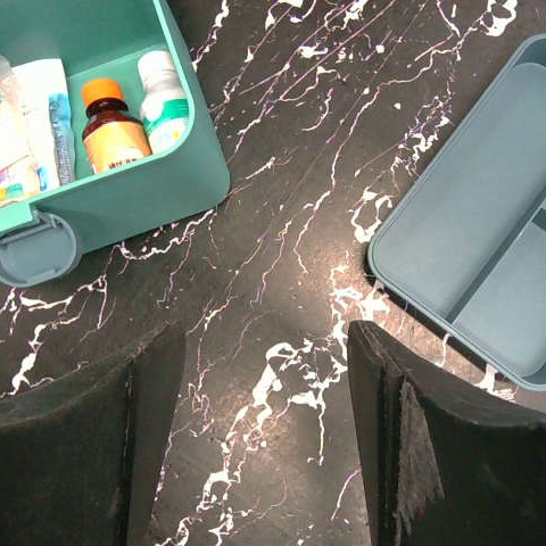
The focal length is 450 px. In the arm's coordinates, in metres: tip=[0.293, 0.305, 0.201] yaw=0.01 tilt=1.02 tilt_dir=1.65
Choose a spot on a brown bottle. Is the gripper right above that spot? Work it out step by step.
Brown bottle: at (115, 139)
Spot straight below the gripper: (299, 332)
Offset right in the image: about -0.121 m
Offset up in the image: about 0.130 m
Image right, in the arm's axes = (cos(yaw), sin(yaw)) = (cos(0.01), sin(0.01)) = (1.000, 0.010)
Image up, in the arm's axes = (-sin(yaw), cos(yaw)) = (-0.010, 1.000)
Move = offset right * image right + offset up * image up = -0.121 * (1.000, 0.010) + 0.130 * (-0.010, 1.000) = (-0.122, 0.129) m
Goal = tip + move = (0.293, 0.305) + (-0.122, 0.129) = (0.171, 0.434) m
Distance to move = sqrt((-0.122)^2 + 0.129^2) = 0.178 m
Lined up (within 0.02 m)? 0.178 >= 0.02, so no
